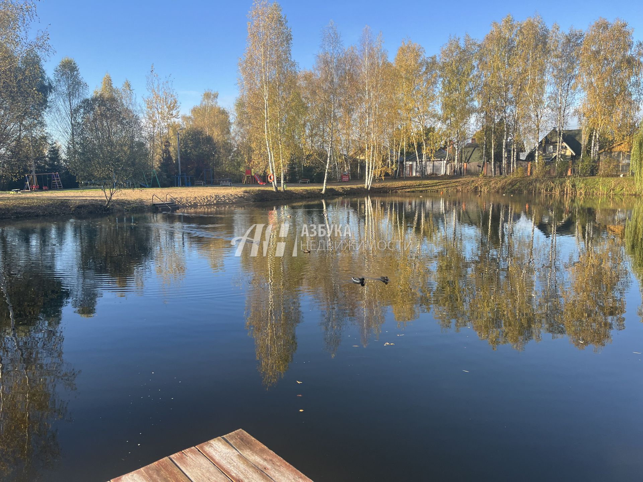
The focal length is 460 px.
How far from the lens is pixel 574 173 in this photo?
42.8m

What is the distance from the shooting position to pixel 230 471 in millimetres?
2863

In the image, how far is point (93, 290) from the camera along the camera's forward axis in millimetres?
9570

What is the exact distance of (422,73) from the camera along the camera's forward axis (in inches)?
1774

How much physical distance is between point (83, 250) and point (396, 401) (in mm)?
12510

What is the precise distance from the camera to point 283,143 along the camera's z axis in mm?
36969

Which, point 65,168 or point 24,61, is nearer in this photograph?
point 24,61

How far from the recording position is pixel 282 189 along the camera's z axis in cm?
3722

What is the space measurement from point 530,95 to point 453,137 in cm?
804

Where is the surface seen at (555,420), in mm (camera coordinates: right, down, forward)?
(2266, 1738, 4410)

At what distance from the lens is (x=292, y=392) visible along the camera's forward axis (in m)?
4.93

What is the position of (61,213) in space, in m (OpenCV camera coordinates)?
(-14.38, -1.51, 25.19)

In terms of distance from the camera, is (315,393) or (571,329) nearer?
(315,393)

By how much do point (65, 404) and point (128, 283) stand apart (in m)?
5.57

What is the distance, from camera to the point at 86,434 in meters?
4.20

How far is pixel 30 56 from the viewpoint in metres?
20.3

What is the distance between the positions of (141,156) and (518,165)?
37900 millimetres

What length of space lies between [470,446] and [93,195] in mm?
32247

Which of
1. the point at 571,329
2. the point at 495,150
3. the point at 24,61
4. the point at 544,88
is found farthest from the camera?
the point at 495,150

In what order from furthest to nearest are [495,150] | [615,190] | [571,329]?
[495,150], [615,190], [571,329]

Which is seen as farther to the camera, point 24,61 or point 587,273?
point 24,61

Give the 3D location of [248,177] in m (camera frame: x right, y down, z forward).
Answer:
(-8.66, -7.51, 53.97)

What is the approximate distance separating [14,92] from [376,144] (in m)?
26.4
